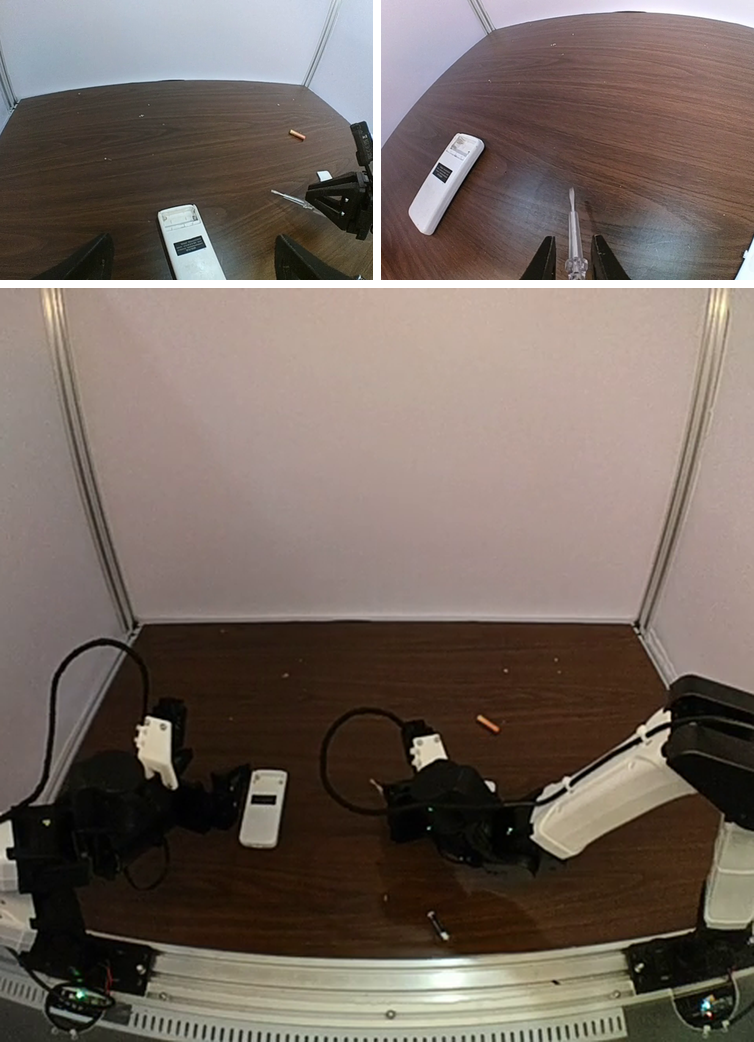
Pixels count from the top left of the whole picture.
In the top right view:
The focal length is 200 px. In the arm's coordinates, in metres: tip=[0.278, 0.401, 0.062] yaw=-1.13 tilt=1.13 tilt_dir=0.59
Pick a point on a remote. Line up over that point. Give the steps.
Remote: at (445, 180)
Going straight down, the gripper lands at: (593, 253)
Gap right in the picture ≈ -0.156 m
Gap up in the picture ≈ 0.068 m
Picture right, in the arm's axes = (cos(yaw), sin(yaw)) = (cos(-1.13), sin(-1.13)) = (0.427, -0.904)
Picture up, in the arm's axes = (-sin(yaw), cos(yaw)) = (0.904, 0.427)
Move = gap right × picture right + gap up × picture up = -0.156 × (0.427, -0.904) + 0.068 × (0.904, 0.427) = (-0.005, 0.170) m
Goal = tip + move = (0.278, 0.401) + (-0.005, 0.170) = (0.273, 0.571) m
Distance to move = √((-0.005)² + 0.170²) = 0.170 m
Lined up to begin with (within 0.02 m)? 0.170 ≥ 0.02, so no
